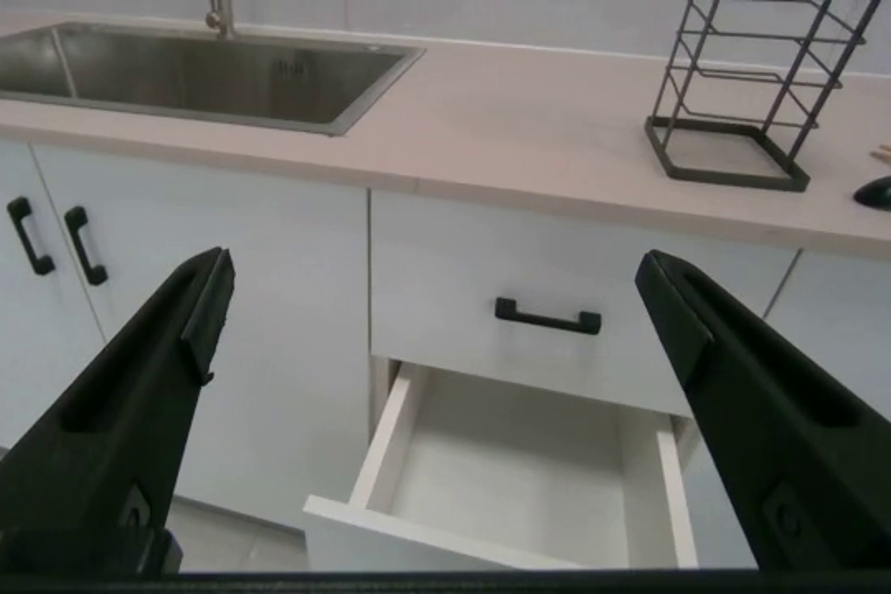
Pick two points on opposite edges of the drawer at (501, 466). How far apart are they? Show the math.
Physical size ≈ 33.6 cm
Opposite edges: (363, 466), (678, 466)
Size in the image = 678 − 363 = 315 px
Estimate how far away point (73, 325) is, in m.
0.746
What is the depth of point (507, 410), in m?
0.790
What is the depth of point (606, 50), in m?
0.897
